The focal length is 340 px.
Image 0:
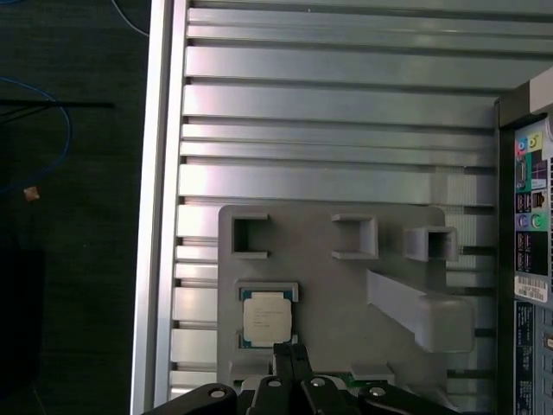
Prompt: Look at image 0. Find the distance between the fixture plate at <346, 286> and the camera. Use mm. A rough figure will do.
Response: The fixture plate at <346, 286> sits about 323 mm away.

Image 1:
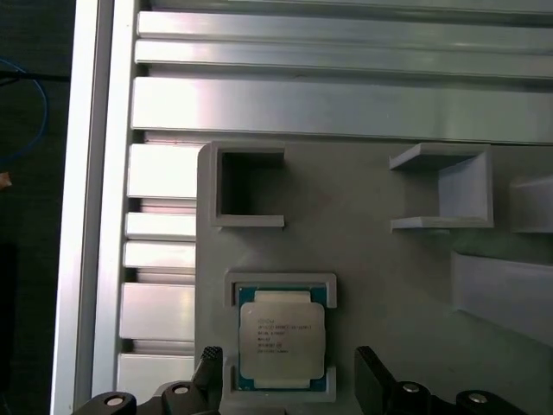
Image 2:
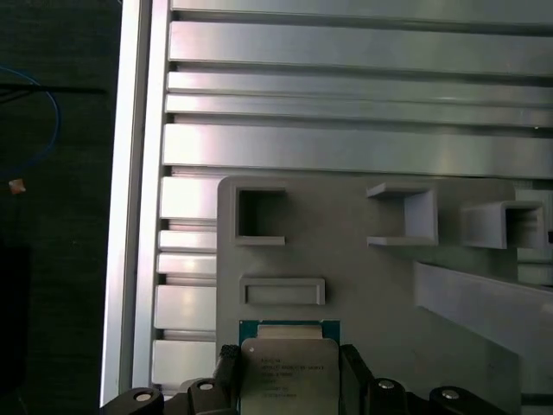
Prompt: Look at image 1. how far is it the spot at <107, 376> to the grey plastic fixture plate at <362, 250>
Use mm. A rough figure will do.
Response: ~160 mm

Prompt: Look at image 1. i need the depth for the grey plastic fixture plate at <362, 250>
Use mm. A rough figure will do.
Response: It's 188 mm away.

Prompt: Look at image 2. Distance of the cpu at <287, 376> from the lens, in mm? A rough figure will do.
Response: Somewhere near 140 mm.

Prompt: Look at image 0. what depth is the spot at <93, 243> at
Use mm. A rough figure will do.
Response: Somewhere near 1173 mm.

